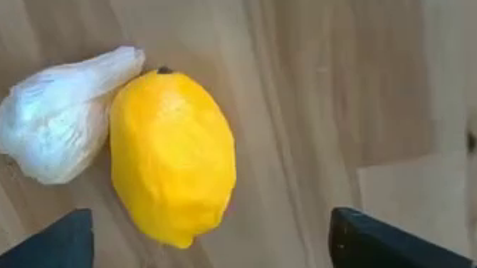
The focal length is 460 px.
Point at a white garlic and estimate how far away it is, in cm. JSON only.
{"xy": [54, 126], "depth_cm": 16.4}
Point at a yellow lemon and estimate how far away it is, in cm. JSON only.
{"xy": [171, 156], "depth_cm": 15.9}
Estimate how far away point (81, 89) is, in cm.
17.0
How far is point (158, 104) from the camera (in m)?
0.161
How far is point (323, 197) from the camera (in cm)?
21.1
